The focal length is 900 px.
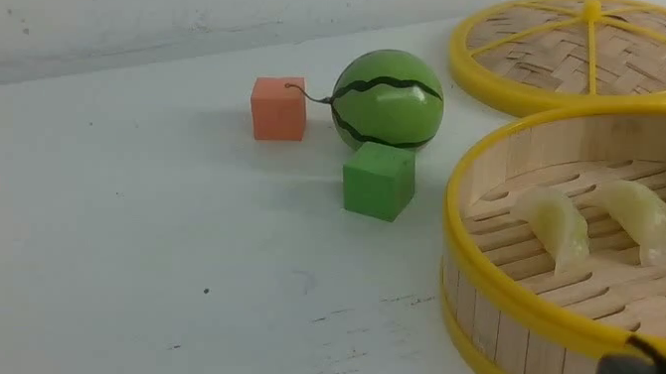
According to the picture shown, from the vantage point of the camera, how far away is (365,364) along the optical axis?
46.2 cm

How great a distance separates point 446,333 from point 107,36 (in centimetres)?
45.3

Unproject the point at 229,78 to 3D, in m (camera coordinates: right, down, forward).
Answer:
(-0.088, -0.091, 0.754)

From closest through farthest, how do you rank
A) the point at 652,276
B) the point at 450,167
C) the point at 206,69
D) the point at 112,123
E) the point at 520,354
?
the point at 520,354 → the point at 652,276 → the point at 450,167 → the point at 112,123 → the point at 206,69

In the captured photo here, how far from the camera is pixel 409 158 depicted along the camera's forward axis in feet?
1.861

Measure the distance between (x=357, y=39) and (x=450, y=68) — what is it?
11.5 cm

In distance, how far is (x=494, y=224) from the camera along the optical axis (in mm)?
508

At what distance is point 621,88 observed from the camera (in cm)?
66.7

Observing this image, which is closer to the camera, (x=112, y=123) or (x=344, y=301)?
(x=344, y=301)

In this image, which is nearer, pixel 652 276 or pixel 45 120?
pixel 652 276

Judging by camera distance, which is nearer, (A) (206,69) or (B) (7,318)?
(B) (7,318)

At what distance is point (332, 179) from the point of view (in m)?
0.613

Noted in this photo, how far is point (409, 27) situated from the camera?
2.737 feet

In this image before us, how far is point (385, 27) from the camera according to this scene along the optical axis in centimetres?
84.9

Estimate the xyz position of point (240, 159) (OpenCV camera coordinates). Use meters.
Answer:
(-0.067, -0.020, 0.640)

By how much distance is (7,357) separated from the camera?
1.551 feet

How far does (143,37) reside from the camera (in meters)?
0.795

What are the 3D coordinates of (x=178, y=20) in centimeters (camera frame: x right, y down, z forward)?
(-13.8, -14.9, 79.6)

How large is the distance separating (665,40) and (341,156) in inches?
11.00

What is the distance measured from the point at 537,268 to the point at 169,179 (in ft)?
0.876

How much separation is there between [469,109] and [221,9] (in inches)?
9.92

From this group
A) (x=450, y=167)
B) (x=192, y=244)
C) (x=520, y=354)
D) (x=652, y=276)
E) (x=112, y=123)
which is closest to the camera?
(x=520, y=354)

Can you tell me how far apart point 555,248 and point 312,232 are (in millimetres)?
154
